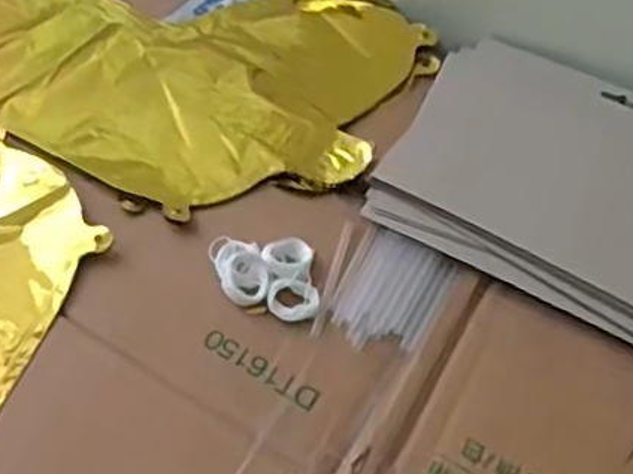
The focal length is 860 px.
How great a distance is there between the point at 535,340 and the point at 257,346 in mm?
144

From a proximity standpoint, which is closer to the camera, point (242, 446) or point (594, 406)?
point (242, 446)

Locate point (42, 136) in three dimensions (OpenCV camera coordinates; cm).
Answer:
(-17.0, -6.3, 51.4)

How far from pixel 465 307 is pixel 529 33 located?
1.132 ft

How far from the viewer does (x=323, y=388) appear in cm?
43.8

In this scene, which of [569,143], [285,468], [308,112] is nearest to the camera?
[285,468]

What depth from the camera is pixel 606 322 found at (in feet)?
1.60

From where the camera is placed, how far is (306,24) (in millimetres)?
623

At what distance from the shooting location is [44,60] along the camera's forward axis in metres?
0.56

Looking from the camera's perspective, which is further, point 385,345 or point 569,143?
point 569,143

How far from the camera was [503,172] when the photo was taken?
716 millimetres

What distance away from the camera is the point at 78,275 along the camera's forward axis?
1.478ft

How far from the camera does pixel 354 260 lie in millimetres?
487

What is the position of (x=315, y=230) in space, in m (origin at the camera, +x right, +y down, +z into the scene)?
(-0.002, -0.004, 0.498)

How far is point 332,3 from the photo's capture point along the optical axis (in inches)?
25.25

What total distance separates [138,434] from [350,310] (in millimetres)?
130

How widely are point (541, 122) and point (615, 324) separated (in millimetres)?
278

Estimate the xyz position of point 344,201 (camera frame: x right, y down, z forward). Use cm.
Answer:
(1.5, -2.1, 51.6)

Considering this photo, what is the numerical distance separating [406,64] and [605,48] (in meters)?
0.21

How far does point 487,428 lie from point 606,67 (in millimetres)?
395

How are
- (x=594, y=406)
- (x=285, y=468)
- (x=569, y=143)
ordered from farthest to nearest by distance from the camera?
(x=569, y=143) → (x=594, y=406) → (x=285, y=468)

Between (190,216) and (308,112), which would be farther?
(308,112)

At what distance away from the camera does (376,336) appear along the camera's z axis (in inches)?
18.08
